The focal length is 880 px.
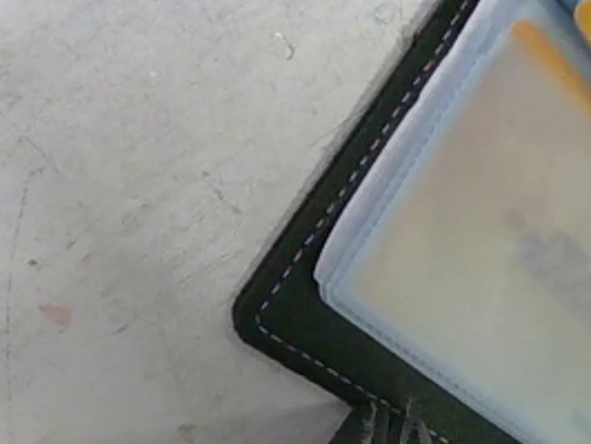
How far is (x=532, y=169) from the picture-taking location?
0.483ft

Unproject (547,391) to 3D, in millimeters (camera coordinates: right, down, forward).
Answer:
(46, 31, 153)

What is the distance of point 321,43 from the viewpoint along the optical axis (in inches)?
5.38

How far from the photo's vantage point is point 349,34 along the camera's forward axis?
138 mm

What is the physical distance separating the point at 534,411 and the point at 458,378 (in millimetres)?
18

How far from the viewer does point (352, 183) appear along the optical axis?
139mm

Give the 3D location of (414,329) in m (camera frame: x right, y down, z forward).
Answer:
(0.020, 0.018, 0.143)

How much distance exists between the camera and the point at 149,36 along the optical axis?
0.127m

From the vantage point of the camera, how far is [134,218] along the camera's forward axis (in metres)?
0.129

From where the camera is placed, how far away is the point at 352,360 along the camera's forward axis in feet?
0.466

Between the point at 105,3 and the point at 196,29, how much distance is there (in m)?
0.013

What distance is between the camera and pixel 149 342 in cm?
13.2

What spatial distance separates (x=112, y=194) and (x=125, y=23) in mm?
23

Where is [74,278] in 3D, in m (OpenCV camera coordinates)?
(-0.030, 0.008, 0.127)

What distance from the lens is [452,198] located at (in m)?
0.143

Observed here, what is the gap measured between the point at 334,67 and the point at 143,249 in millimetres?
40

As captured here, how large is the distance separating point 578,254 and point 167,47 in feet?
0.255
